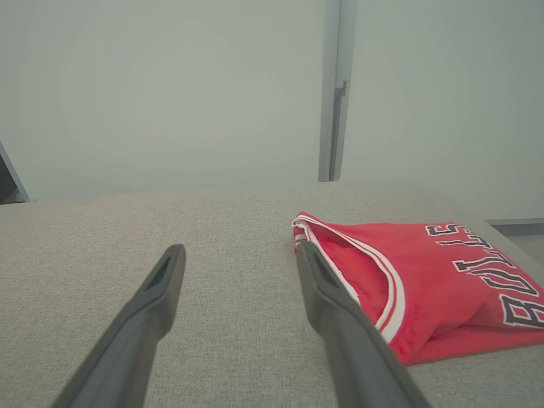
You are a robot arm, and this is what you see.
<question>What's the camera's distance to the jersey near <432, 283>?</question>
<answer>25.8 cm</answer>
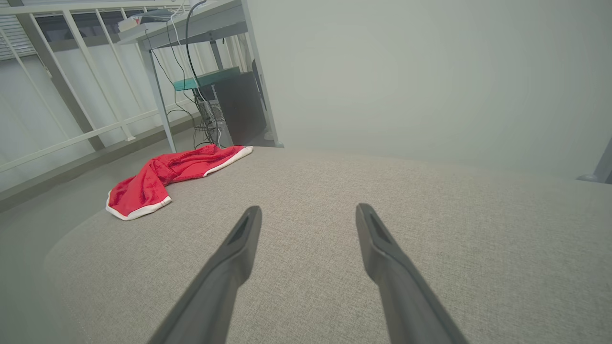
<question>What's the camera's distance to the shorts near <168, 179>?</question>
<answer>49.4 cm</answer>
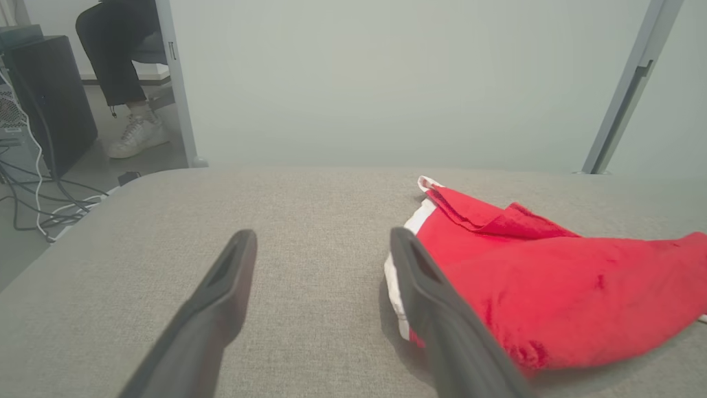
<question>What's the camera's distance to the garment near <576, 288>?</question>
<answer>24.0 cm</answer>
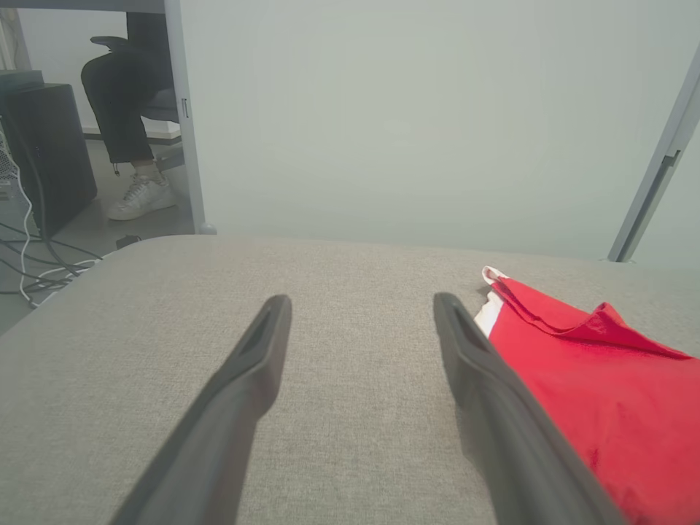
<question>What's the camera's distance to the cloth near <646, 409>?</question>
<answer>22.5 cm</answer>
